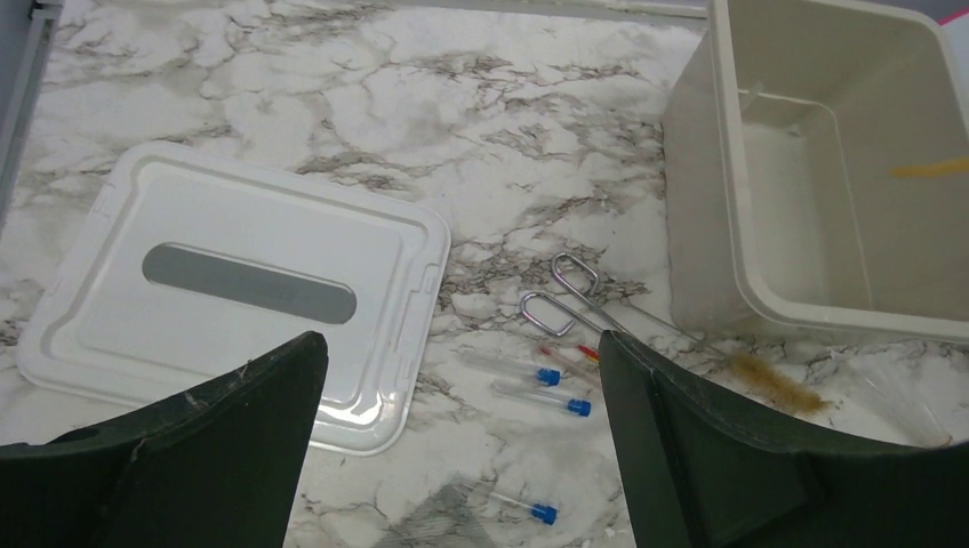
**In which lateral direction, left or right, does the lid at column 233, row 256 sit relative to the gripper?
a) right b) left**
b) left

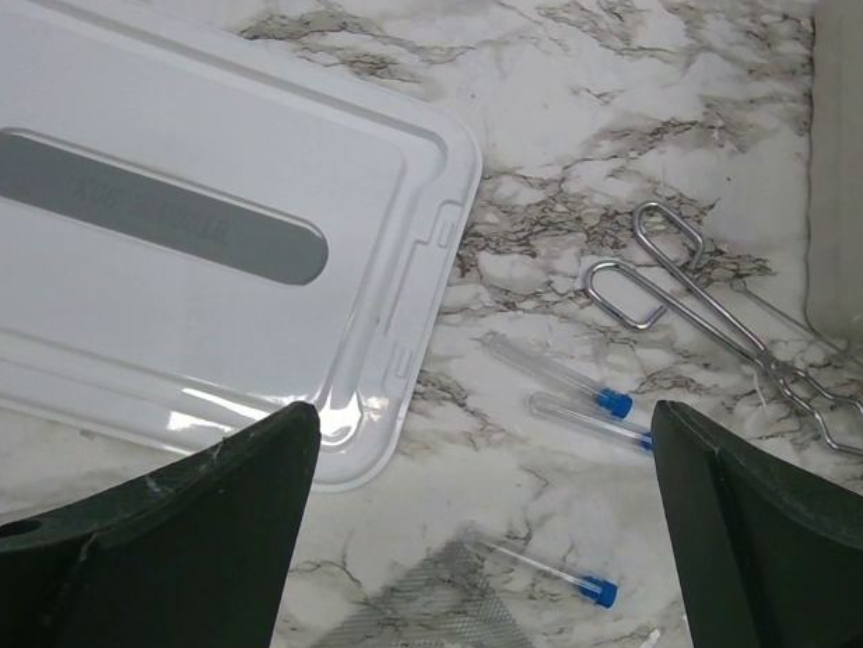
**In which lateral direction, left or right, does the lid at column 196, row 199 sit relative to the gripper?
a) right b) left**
b) left

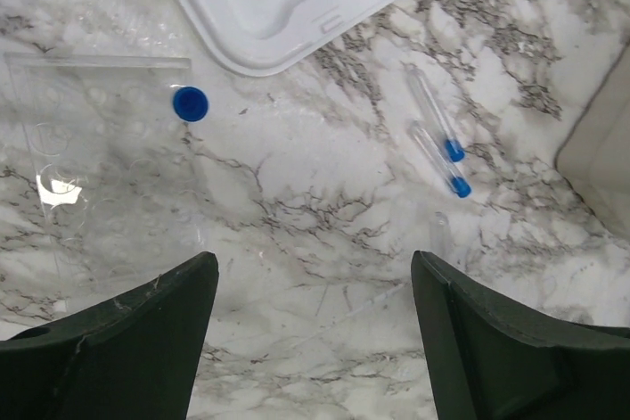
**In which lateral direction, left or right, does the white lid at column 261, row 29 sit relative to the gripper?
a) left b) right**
a) left

